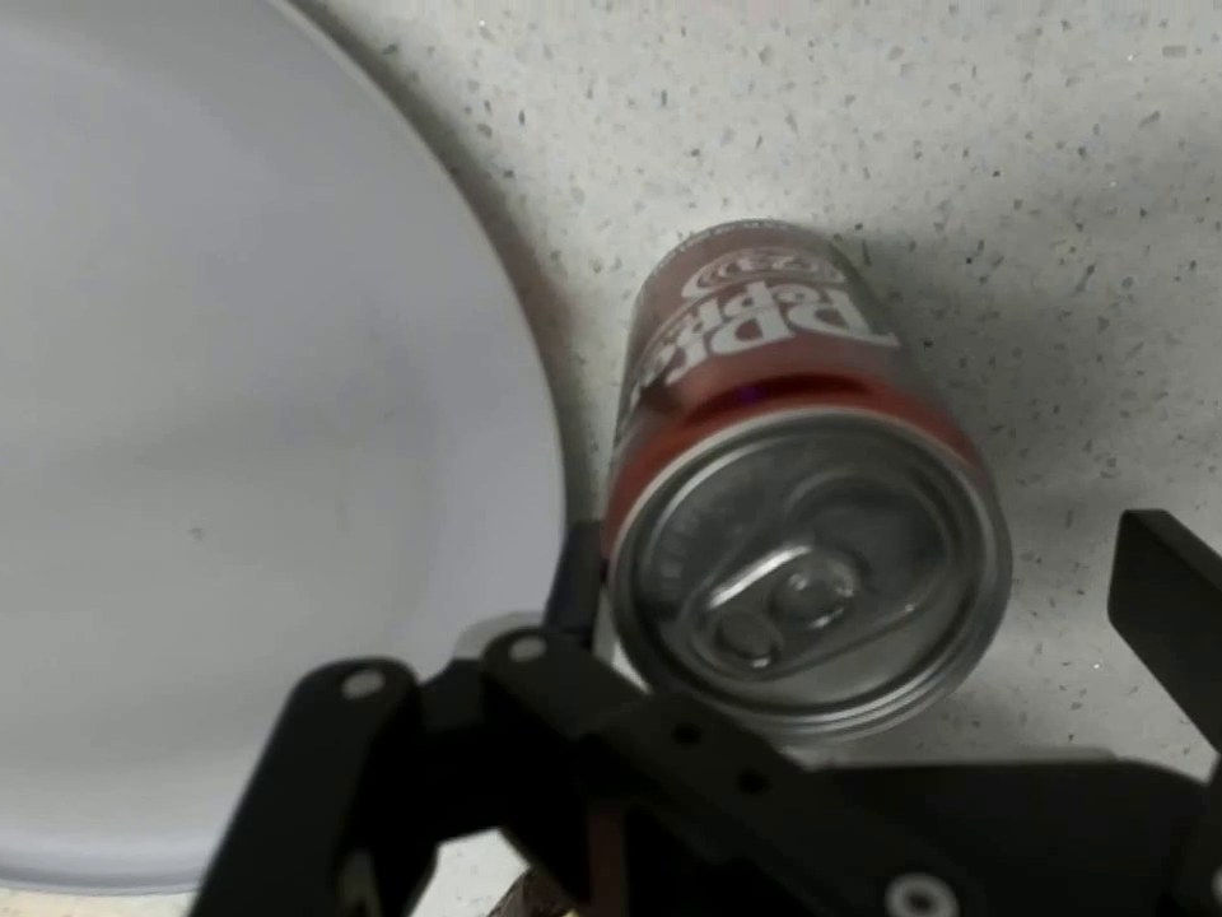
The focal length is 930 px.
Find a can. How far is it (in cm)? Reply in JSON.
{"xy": [808, 536], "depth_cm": 12.2}
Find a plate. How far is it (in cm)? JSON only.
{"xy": [214, 456], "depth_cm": 22.5}
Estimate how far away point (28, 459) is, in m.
0.223
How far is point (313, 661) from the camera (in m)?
0.251
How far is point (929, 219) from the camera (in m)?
0.207
